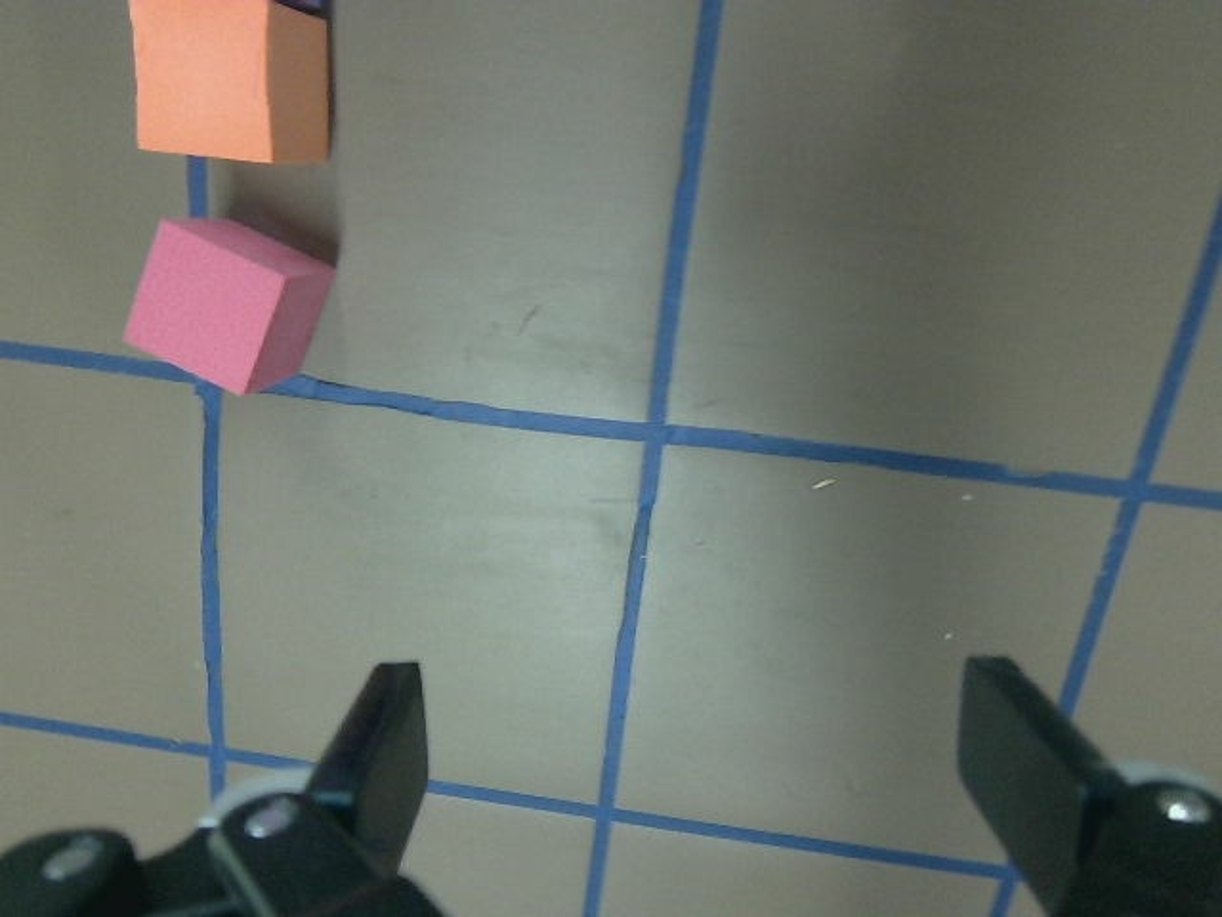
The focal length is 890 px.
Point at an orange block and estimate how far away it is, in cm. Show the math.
Pixel: (231, 71)
Edge pixels: (138, 81), (327, 81)
Size in the image = 327 − 138 = 189 px
Physical size ≈ 7.7 cm
Depth = focal length × physical size / size in the image = 890 × 7.7 / 189 = 36.3 cm
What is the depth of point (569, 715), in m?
0.51
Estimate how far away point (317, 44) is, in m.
0.40
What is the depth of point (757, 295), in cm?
42.6
